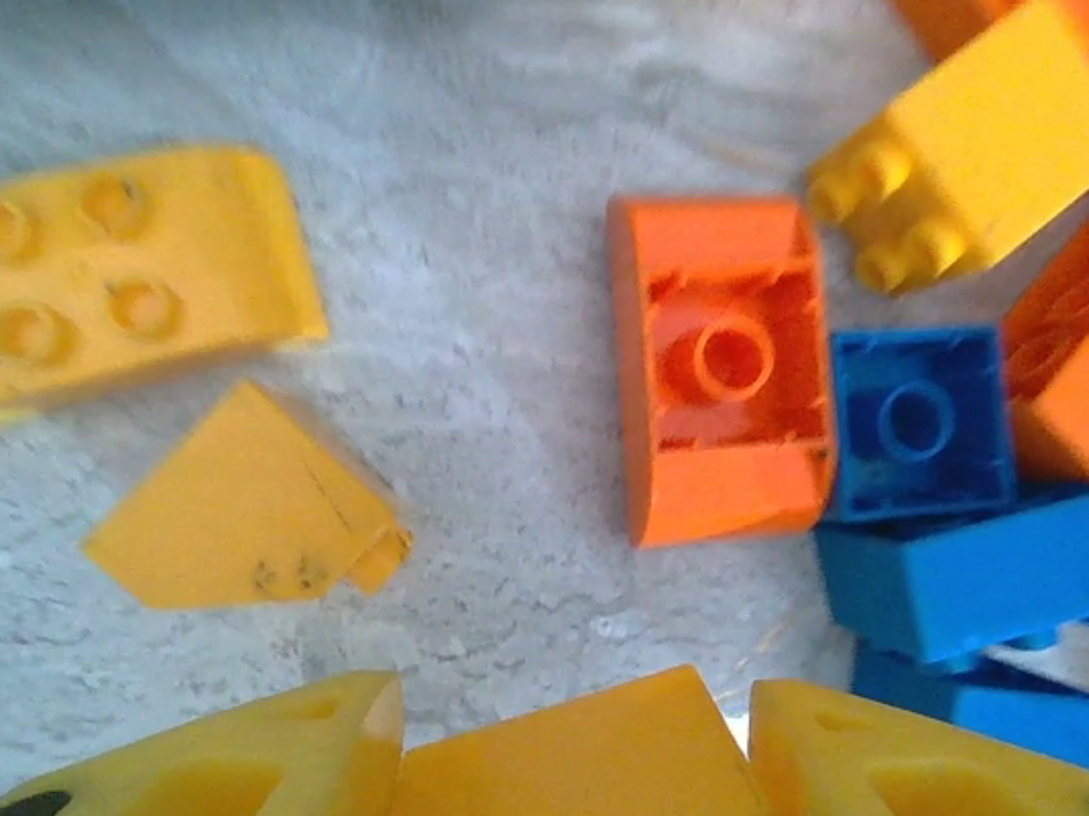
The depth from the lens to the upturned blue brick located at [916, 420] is 0.138 meters.
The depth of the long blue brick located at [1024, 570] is 0.127 meters.
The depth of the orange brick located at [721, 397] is 0.131 meters.
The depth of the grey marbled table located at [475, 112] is 0.149 meters.
